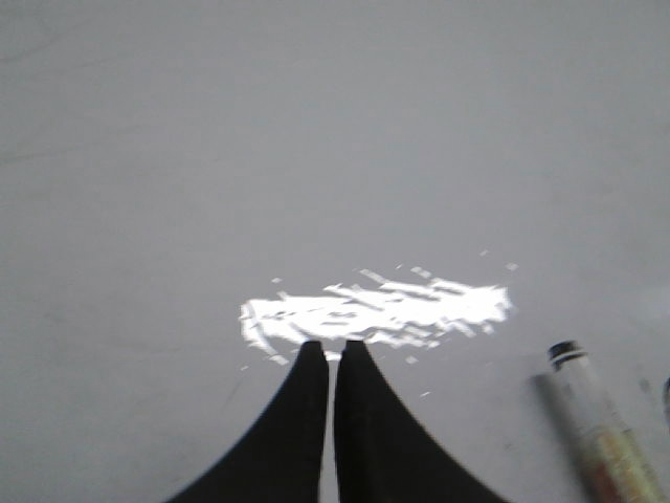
**Question:** I'd like the distance from the camera to the point at (83,85).
**Answer:** The range from the camera to the point at (83,85) is 32.1 centimeters.

**Question:** How far does the point at (572,146) lie from the point of view of this shot?
**Answer:** The point at (572,146) is at a depth of 37.1 centimeters.

**Question:** What distance is the point at (562,87) from the camera at?
**Answer:** In this image, the depth of the point at (562,87) is roughly 41.5 centimeters.

